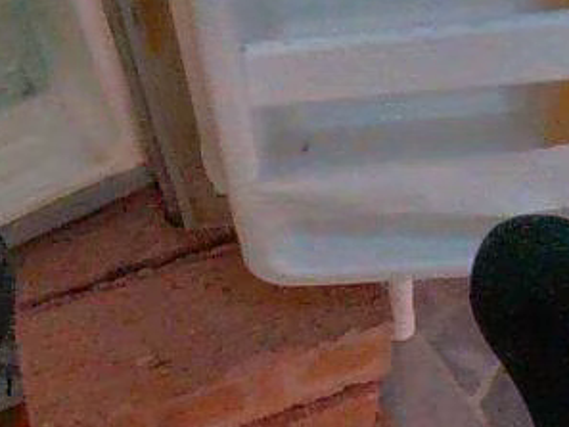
(1) Give a pixel on any bricks, and its distance along the optical axis in centimeters.
Solution: (194, 387), 40 centimeters
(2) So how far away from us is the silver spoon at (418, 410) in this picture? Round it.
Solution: I can't answer that: there isn't a silver spoon in the photo.
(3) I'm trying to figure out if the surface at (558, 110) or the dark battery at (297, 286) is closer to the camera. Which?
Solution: I'd need a view that shows the dark battery, and this one doesn't.
